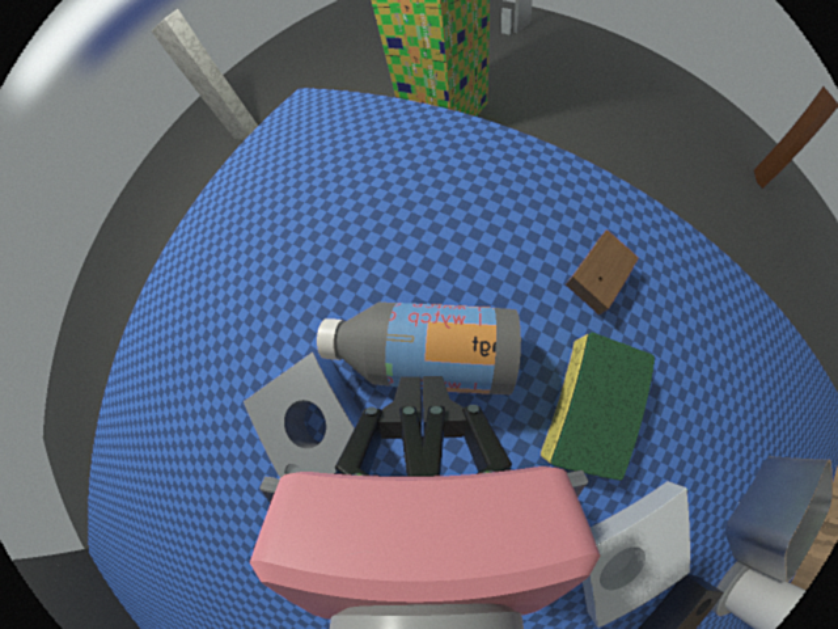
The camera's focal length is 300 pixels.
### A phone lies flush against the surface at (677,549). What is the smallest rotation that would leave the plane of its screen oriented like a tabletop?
0 degrees.

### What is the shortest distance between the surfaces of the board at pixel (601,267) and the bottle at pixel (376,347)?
6.3 cm.

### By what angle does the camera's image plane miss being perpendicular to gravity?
17 degrees.

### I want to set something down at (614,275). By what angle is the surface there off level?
0 degrees.

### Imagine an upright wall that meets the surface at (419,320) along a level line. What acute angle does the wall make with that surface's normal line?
25 degrees.

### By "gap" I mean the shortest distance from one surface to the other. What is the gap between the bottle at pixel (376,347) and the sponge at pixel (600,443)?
4.4 cm.

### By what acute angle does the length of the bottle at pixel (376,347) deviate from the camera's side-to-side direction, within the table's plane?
5 degrees.

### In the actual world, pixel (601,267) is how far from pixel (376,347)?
19.0 cm.

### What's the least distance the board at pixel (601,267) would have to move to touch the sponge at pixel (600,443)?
2.7 cm.

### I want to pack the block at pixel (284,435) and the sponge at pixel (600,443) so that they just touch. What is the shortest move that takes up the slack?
12.4 cm.

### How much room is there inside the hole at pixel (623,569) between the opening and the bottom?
2.1 cm.

